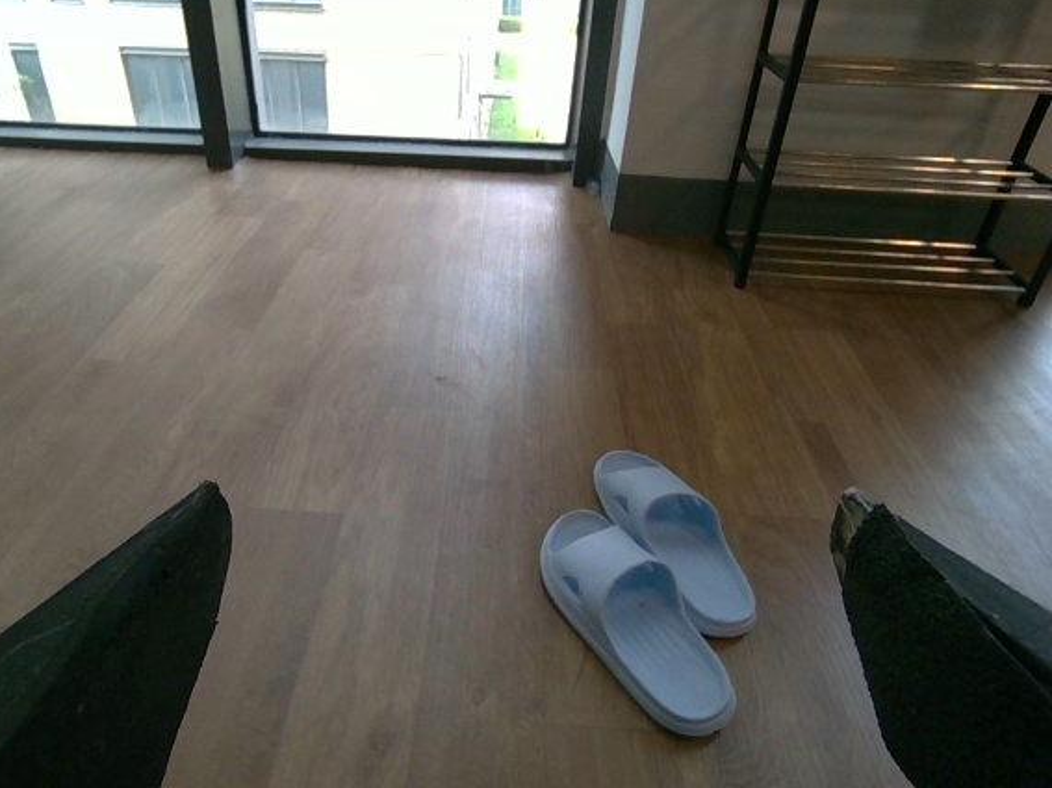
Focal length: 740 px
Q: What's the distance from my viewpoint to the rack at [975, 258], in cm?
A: 133 cm
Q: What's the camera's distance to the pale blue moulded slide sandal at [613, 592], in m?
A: 0.64 m
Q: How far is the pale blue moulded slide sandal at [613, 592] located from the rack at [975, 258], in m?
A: 1.13 m
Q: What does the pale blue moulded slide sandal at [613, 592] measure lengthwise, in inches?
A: 9 in
